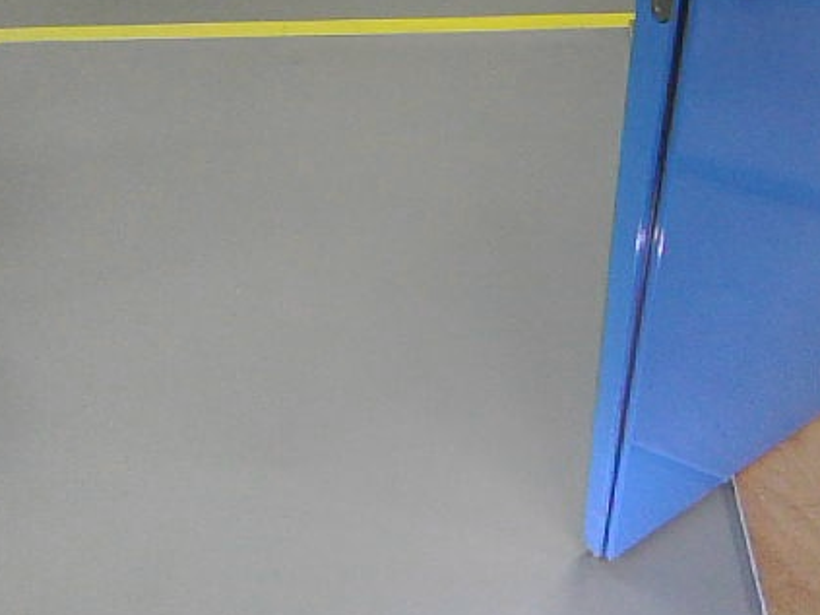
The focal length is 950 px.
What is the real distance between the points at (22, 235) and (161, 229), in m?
0.257
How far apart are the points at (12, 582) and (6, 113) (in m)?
1.107
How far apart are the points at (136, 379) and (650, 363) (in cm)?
98.3
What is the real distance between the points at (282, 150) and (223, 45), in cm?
36.8
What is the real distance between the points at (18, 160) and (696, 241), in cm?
156.9
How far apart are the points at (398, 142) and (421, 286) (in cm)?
39.2
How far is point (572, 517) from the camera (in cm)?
138.0
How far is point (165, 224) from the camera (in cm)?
179.5
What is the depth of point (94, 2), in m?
2.305
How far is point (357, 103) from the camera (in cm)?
196.9
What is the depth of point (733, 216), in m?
0.864
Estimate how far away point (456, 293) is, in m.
1.653
